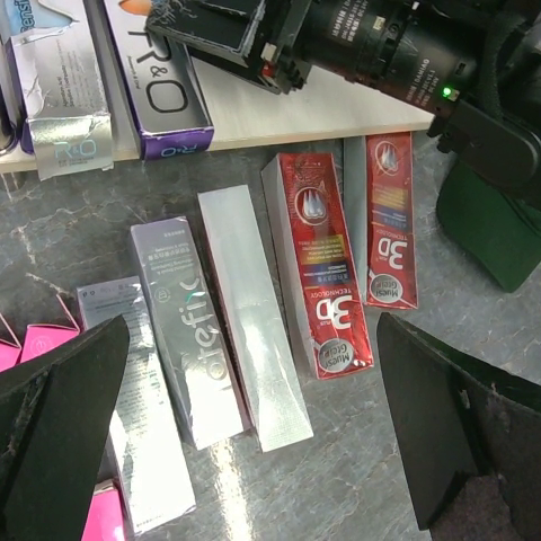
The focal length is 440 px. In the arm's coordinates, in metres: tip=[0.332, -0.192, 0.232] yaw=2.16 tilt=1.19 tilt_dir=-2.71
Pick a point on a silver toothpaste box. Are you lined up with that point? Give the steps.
Silver toothpaste box: pixel (274, 397)
Going straight down, the gripper lands at: (161, 366)
Gap right in the picture ≈ 0.077 m
Gap up in the picture ≈ -0.021 m
Picture right, in the arm's axes = (cos(yaw), sin(yaw)) = (cos(2.16), sin(2.16)) = (-0.556, 0.831)
Picture up, in the arm's axes = (-sin(yaw), cos(yaw)) = (-0.831, -0.556)
Move = gap right · picture right + gap up · picture up = 0.077 · (-0.556, 0.831) + (-0.021) · (-0.831, -0.556) = (-0.025, 0.076) m
New position = tip + move = (0.332, -0.192) + (-0.025, 0.076) = (0.307, -0.116) m
Length of the move = √((-0.025)² + 0.076²) = 0.080 m
Lined up (within 0.02 m)? 0.080 ≥ 0.02, so no
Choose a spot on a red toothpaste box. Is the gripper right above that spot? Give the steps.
Red toothpaste box: pixel (319, 282)
Going straight down, the gripper lands at: (161, 366)
Gap right in the picture ≈ 0.128 m
Gap up in the picture ≈ 0.073 m
Picture right, in the arm's axes = (cos(yaw), sin(yaw)) = (cos(2.16), sin(2.16)) = (-0.556, 0.831)
Picture up, in the arm's axes = (-sin(yaw), cos(yaw)) = (-0.831, -0.556)
Move = gap right · picture right + gap up · picture up = 0.128 · (-0.556, 0.831) + 0.073 · (-0.831, -0.556) = (-0.132, 0.066) m
New position = tip + move = (0.332, -0.192) + (-0.132, 0.066) = (0.200, -0.126) m
Length of the move = √((-0.132)² + 0.066²) = 0.148 m
Lined up (within 0.02 m)? 0.148 ≥ 0.02, so no
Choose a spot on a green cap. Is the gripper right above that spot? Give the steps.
Green cap: pixel (510, 236)
Going straight down, the gripper lands at: (161, 366)
Gap right in the picture ≈ 0.364 m
Gap up in the picture ≈ 0.147 m
Picture right, in the arm's axes = (cos(yaw), sin(yaw)) = (cos(2.16), sin(2.16)) = (-0.556, 0.831)
Picture up, in the arm's axes = (-sin(yaw), cos(yaw)) = (-0.831, -0.556)
Move = gap right · picture right + gap up · picture up = 0.364 · (-0.556, 0.831) + 0.147 · (-0.831, -0.556) = (-0.325, 0.221) m
New position = tip + move = (0.332, -0.192) + (-0.325, 0.221) = (0.007, 0.029) m
Length of the move = √((-0.325)² + 0.221²) = 0.393 m
Lined up (within 0.02 m)? 0.393 ≥ 0.02, so no
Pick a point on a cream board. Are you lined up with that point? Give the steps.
Cream board: pixel (334, 107)
Going straight down, the gripper lands at: (161, 366)
Gap right in the picture ≈ 0.131 m
Gap up in the picture ≈ 0.223 m
Picture right, in the arm's axes = (cos(yaw), sin(yaw)) = (cos(2.16), sin(2.16)) = (-0.556, 0.831)
Picture up, in the arm's axes = (-sin(yaw), cos(yaw)) = (-0.831, -0.556)
Move = gap right · picture right + gap up · picture up = 0.131 · (-0.556, 0.831) + 0.223 · (-0.831, -0.556) = (-0.258, -0.015) m
New position = tip + move = (0.332, -0.192) + (-0.258, -0.015) = (0.074, -0.207) m
Length of the move = √((-0.258)² + (-0.015)²) = 0.258 m
Lined up (within 0.02 m)? 0.258 ≥ 0.02, so no
